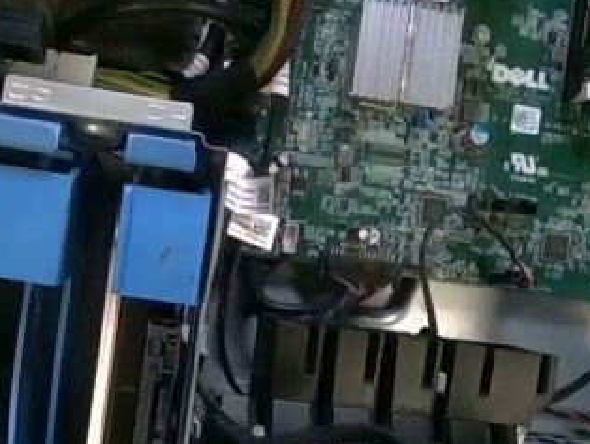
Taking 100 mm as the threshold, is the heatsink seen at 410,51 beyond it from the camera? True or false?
true

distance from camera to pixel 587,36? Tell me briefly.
Looks like 342 mm.

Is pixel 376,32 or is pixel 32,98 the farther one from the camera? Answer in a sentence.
I'd go with pixel 376,32.

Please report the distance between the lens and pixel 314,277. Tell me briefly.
Roughly 320 mm.

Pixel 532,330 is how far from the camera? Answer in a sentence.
Its depth is about 354 mm.

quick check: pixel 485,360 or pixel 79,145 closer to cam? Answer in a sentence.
Pixel 79,145 is the nearer one.

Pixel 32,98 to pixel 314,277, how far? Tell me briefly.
~174 mm

